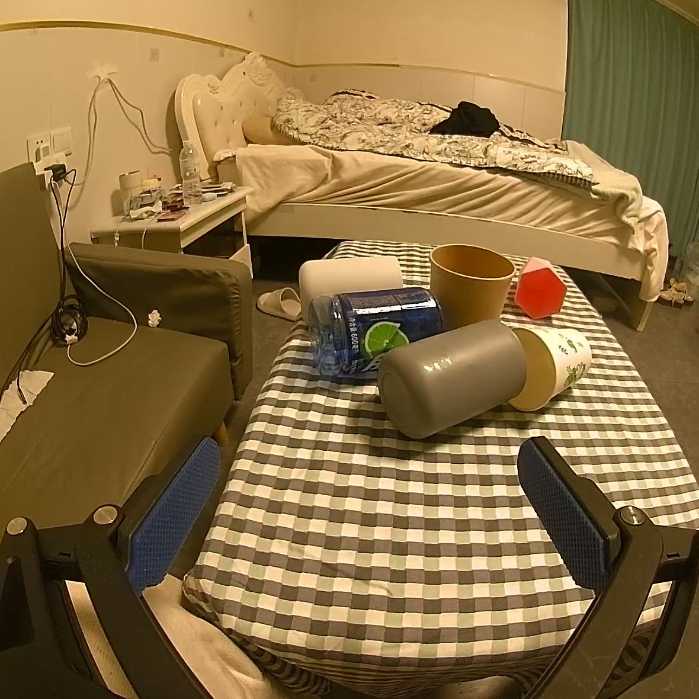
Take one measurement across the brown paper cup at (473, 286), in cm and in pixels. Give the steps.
True size ≈ 7.6 cm
Endpoints: (430, 287), (510, 286)
Apparent size = sqrt((510 - 430)^2 + (287 - 286)^2) = 80 px
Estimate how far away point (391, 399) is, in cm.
26.0
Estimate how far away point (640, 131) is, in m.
2.044
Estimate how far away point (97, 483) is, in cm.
39.7
